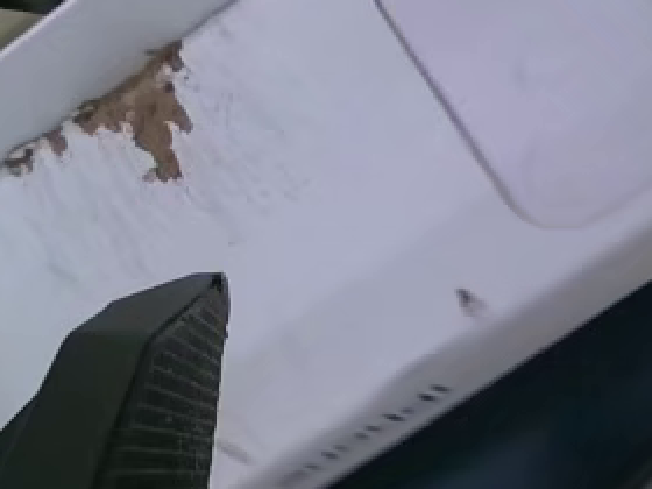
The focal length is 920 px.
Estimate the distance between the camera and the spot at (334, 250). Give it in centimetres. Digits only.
16.9
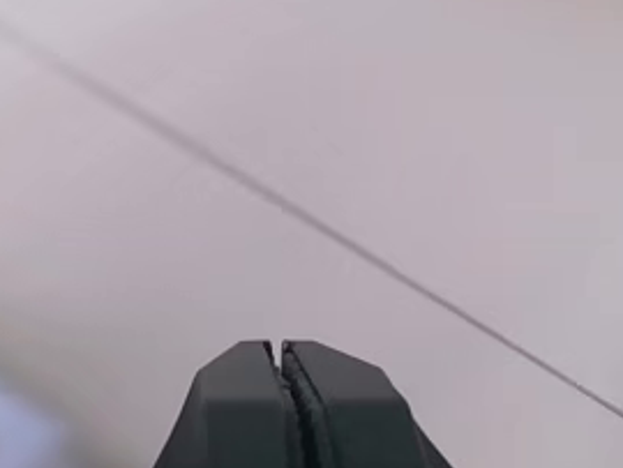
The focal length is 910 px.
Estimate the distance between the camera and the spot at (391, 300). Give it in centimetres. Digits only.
25.6
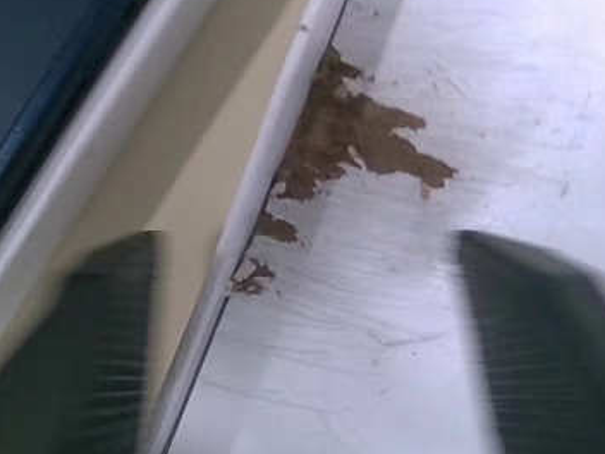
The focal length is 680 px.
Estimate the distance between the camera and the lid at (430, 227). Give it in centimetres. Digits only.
12.9
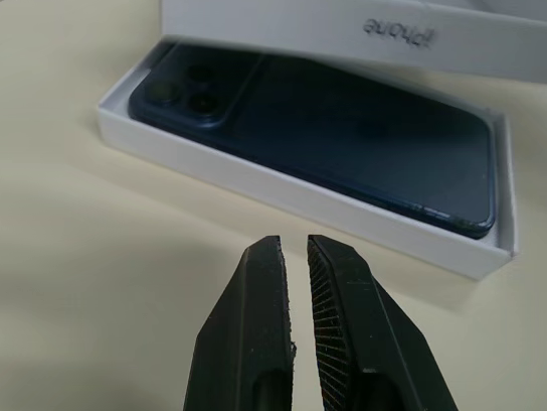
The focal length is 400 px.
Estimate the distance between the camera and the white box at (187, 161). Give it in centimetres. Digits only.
16.6
